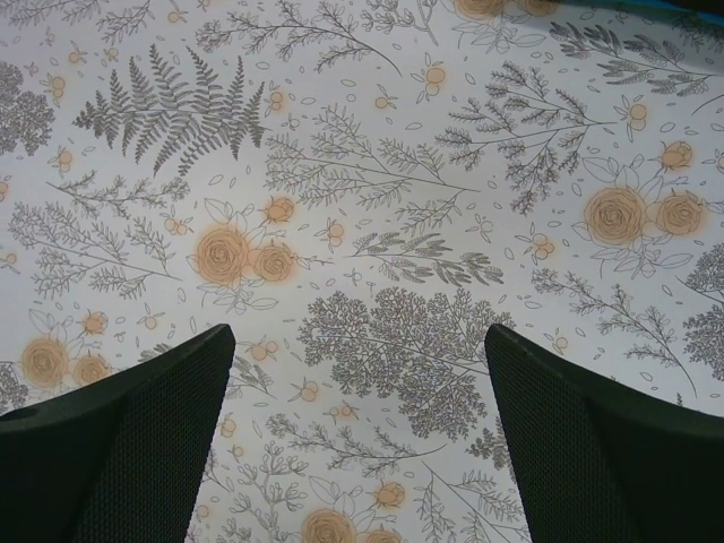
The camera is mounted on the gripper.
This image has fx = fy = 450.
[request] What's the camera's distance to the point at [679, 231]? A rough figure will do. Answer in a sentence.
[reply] It's roughly 292 millimetres from the lens.
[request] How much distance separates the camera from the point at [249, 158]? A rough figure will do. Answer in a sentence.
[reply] I'd estimate 330 millimetres.
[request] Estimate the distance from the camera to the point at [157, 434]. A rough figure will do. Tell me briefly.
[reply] Somewhere near 95 millimetres.
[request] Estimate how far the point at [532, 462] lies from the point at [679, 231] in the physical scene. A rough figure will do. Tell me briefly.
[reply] Looks like 261 millimetres.
